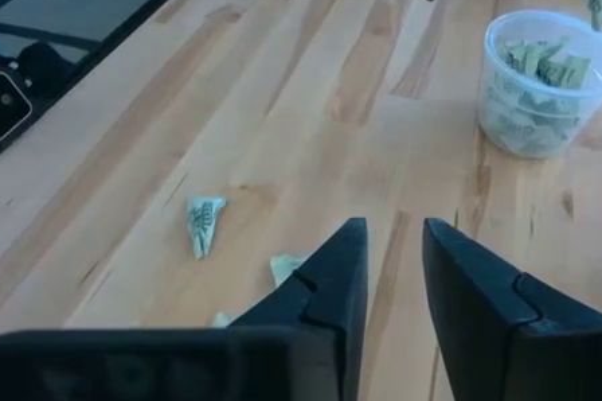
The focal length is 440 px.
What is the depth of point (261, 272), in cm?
29.1
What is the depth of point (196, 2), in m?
0.507
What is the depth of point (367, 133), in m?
0.377
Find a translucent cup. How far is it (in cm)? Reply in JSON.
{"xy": [534, 115], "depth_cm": 30.8}
